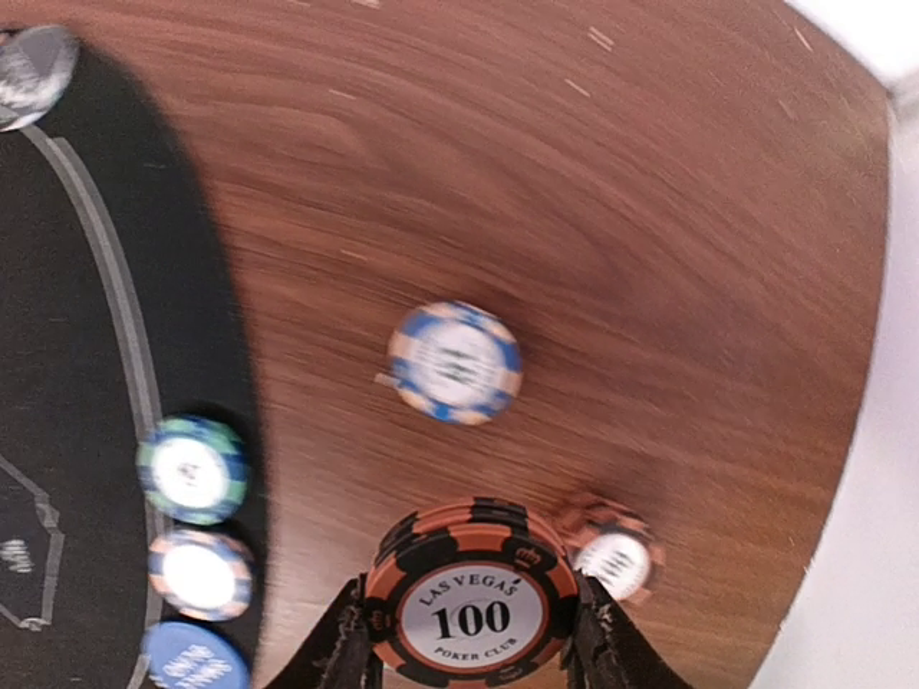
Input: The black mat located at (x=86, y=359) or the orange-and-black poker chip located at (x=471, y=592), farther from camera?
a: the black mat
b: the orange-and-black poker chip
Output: a
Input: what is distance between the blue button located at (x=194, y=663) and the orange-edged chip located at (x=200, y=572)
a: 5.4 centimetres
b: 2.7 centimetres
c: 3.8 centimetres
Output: a
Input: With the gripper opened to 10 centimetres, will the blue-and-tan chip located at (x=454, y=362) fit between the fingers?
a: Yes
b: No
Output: a
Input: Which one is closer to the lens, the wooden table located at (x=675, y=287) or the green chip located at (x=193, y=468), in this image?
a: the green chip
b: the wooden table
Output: a
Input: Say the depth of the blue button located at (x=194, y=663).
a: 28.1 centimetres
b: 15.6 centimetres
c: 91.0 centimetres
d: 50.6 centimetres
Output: b
